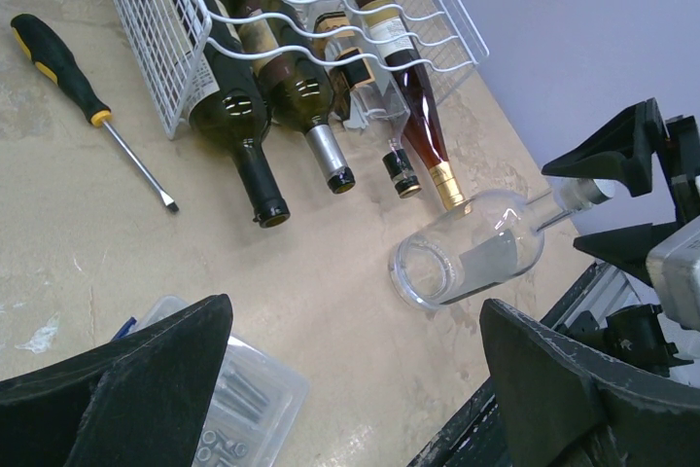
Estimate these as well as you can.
Q1. Would the fingertips overshoot the level of the dark bottle near x=226, y=106 were the gripper moved 530 mm forward along its axis? (Y/N)
A1. Y

Q2. so is the rack near x=165, y=24 within 500 mm of the fingertips in a straight line or what? (Y/N)
A2. Y

Q3. Hey, the gripper's getting a bit close to the dark bottle near x=226, y=106 — which way should it scoot sideways to line up?
A3. left

